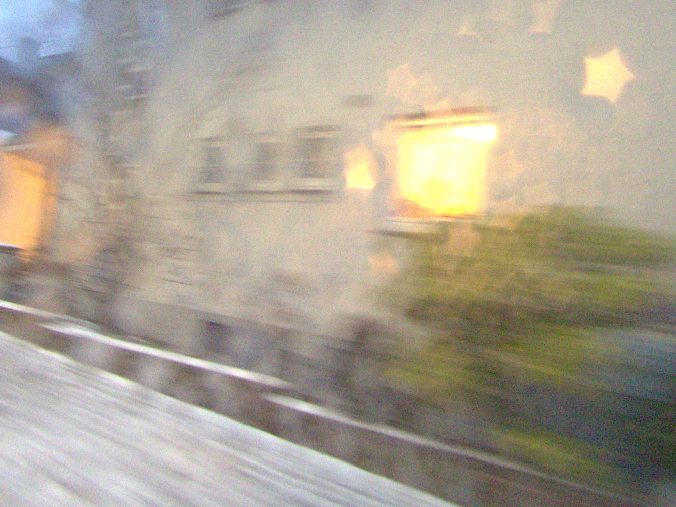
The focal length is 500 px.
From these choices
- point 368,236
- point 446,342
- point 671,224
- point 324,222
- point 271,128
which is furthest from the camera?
point 271,128

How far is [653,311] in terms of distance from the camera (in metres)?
2.90

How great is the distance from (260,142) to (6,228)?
8779mm

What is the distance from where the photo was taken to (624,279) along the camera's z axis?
10.5 feet

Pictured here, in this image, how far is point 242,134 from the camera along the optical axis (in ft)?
23.7

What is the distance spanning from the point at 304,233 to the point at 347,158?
3.54 ft

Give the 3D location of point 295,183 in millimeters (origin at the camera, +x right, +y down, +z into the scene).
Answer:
(-566, -887, 6600)

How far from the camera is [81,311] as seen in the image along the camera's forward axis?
7700 millimetres

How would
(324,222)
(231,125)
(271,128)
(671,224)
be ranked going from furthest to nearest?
(231,125) > (271,128) > (324,222) > (671,224)

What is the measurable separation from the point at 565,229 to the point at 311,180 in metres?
3.84

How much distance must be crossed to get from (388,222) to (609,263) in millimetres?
2929

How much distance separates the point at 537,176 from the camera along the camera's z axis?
4.92 metres

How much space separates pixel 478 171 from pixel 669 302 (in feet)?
9.10

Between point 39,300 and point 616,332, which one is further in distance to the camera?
point 39,300

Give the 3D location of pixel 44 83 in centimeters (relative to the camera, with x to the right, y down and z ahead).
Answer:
(-367, -205, 612)

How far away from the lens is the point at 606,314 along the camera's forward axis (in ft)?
9.91

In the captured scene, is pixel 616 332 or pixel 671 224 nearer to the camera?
pixel 616 332

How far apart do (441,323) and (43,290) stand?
208 inches

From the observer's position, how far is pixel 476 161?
540 cm

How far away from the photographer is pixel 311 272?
6339 mm

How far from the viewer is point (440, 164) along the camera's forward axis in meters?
5.77

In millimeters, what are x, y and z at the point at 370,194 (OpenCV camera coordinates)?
(386, -676, 5994)
